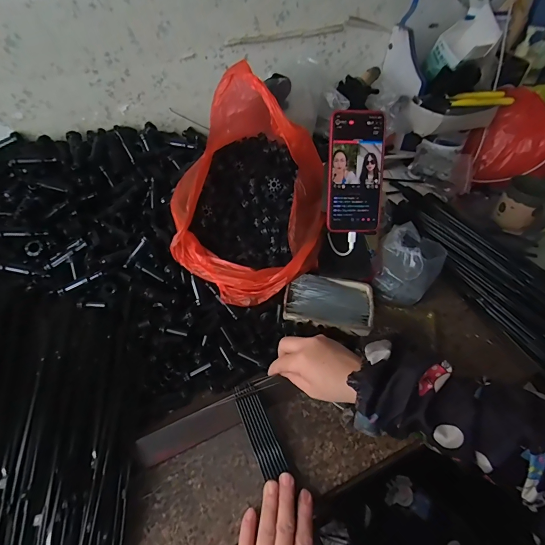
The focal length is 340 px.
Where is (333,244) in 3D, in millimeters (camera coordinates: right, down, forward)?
(98, -46, 543)

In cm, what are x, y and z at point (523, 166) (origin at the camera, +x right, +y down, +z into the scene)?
(58.0, -24.4, 78.4)

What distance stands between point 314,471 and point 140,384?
225 millimetres

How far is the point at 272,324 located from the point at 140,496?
248 mm

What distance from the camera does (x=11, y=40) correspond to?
501 millimetres

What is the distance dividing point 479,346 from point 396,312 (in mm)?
125

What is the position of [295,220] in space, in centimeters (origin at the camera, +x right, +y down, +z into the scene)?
(3.2, -7.4, 48.2)

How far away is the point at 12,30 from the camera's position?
0.495 meters

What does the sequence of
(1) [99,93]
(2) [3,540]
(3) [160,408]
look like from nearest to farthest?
(2) [3,540], (3) [160,408], (1) [99,93]

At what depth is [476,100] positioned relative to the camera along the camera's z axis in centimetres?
72.4

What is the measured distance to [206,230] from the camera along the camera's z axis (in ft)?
1.664

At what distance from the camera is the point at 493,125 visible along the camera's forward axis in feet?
2.491

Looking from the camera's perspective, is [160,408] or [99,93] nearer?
[160,408]

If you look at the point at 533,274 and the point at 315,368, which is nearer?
the point at 315,368

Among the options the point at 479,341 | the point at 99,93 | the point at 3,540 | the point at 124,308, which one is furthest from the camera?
the point at 99,93

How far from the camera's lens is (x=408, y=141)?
0.787 metres

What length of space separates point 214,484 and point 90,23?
26.47 inches

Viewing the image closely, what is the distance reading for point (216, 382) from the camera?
1.381 ft

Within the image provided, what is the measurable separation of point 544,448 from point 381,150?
374 mm

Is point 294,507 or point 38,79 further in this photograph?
point 38,79

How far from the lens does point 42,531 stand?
0.307m

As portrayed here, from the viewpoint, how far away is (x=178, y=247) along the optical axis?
1.531 ft

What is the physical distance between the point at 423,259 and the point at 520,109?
524mm
